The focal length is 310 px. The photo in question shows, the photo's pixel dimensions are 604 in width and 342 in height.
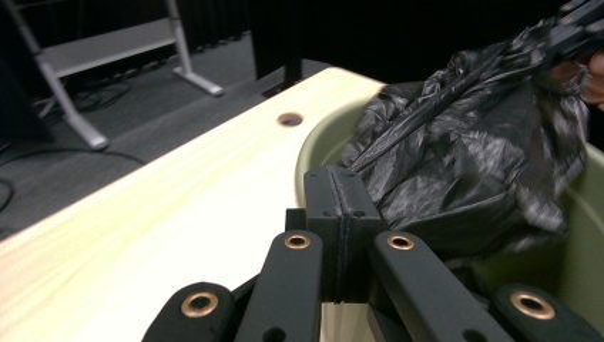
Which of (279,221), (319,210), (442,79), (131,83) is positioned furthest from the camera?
(131,83)

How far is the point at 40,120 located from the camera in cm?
136.7

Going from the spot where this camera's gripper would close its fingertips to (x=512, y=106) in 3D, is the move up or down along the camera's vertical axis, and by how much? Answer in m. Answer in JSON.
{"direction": "up", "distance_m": 0.051}

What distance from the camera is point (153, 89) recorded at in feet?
6.362

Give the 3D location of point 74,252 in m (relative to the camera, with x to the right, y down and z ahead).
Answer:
(-0.272, 0.100, 0.369)

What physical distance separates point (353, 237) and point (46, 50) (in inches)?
79.90

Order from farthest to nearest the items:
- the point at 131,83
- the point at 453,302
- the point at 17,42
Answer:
the point at 131,83 → the point at 17,42 → the point at 453,302

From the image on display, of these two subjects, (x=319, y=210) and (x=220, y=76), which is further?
(x=220, y=76)

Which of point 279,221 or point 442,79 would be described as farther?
point 279,221

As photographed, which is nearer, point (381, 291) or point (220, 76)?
point (381, 291)

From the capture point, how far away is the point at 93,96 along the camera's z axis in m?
1.863

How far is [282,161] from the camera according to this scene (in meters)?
0.497

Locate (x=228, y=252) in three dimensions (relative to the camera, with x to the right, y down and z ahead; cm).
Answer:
(-8.7, 10.0, 37.4)

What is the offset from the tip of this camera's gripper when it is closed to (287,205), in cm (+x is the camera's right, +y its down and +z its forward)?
(-2.9, 4.3, 31.7)

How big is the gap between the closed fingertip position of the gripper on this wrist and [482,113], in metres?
0.157

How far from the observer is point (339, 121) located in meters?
0.249

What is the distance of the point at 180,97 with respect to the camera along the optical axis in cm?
186.3

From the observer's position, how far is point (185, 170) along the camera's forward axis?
48.0 centimetres

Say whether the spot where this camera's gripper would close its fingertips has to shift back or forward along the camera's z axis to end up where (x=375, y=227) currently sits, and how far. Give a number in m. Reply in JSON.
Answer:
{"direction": "back", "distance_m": 0.031}

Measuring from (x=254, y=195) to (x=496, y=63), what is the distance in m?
0.323

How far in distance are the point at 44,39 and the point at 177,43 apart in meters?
0.661

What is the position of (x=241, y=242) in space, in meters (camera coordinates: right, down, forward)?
(-0.073, 0.090, 0.384)

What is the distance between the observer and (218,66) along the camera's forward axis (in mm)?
2174

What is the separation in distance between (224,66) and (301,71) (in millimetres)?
689

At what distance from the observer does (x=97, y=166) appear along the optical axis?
1.407 m

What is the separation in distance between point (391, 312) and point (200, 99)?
1.939 meters
